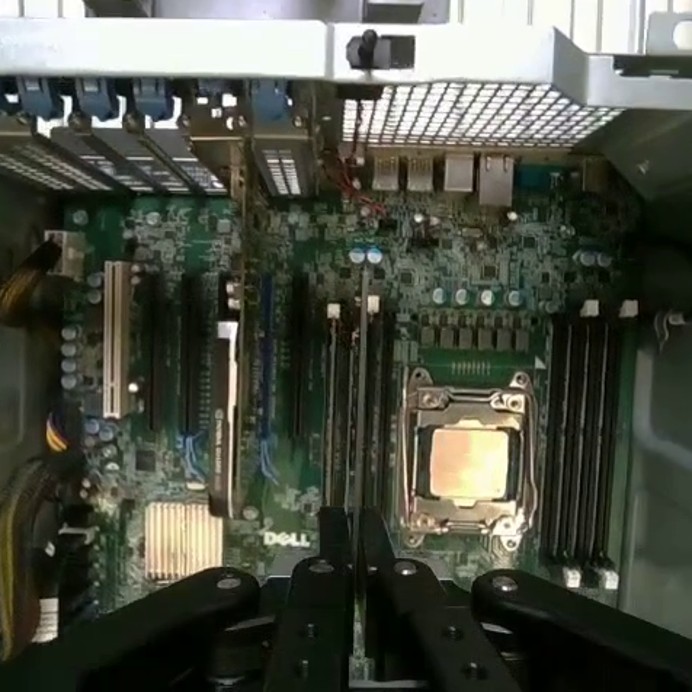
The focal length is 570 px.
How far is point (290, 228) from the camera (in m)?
0.319
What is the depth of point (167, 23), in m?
0.165
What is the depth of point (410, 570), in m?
0.110
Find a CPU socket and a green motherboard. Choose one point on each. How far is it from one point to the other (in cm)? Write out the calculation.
CPU socket: pixel (468, 467), depth ≈ 31.6 cm
Green motherboard: pixel (464, 285), depth ≈ 31.6 cm
Offset in the image plane ≈ 10.1 cm
Depth offset = 31.6 - 31.6 = 0.0 cm
Total distance = sqrt(offset in the image plane^2 + depth offset^2) = sqrt(10.1^2 + 0.0^2) = 10.1 cm
